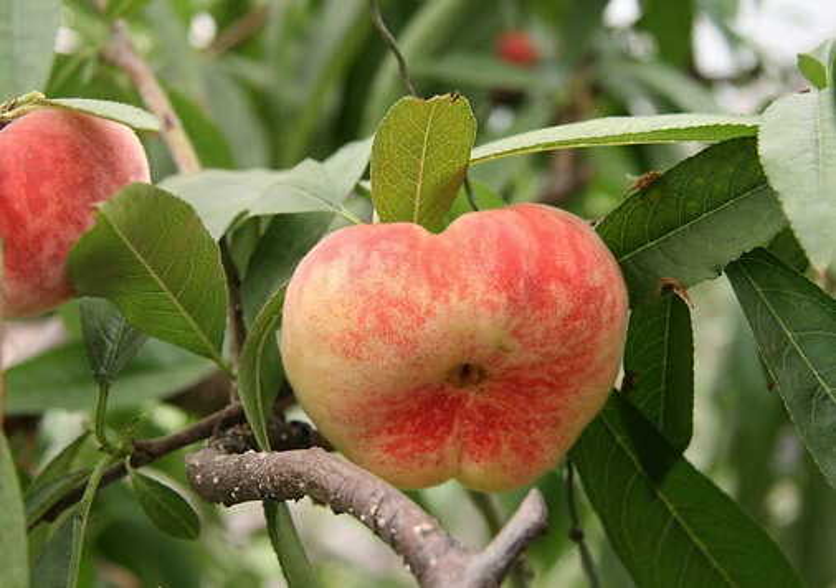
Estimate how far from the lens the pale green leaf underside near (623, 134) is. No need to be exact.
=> 318 millimeters.
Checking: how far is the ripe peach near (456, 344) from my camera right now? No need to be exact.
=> 302 millimeters.
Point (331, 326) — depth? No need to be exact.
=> 303 millimeters.
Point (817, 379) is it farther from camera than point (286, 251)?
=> No.
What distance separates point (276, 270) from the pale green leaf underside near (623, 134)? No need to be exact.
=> 108 millimeters.
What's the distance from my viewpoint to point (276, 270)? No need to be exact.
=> 380 millimeters.
